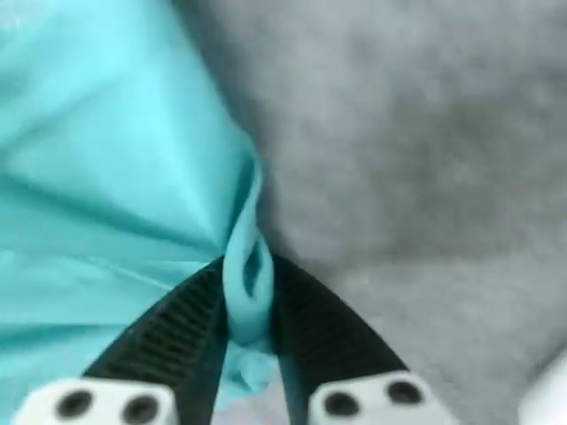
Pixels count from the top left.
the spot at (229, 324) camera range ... 11 centimetres.
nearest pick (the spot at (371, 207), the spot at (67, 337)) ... The spot at (371, 207).
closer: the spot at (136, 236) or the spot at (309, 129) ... The spot at (309, 129).
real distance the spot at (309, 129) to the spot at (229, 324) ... 6 centimetres.
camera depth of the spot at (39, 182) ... 11 centimetres.
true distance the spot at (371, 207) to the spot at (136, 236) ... 7 centimetres.
